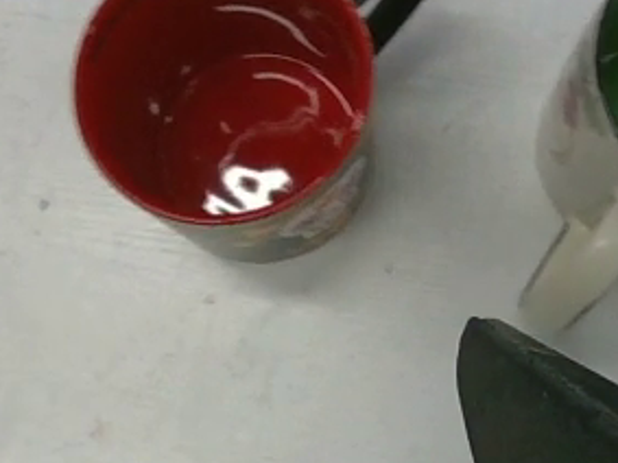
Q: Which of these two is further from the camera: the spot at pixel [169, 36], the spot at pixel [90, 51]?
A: the spot at pixel [169, 36]
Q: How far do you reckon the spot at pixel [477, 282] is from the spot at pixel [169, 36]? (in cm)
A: 16.7 cm
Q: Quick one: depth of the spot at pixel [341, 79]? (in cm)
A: 36.4 cm
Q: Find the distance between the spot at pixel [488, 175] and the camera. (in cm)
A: 38.6 cm
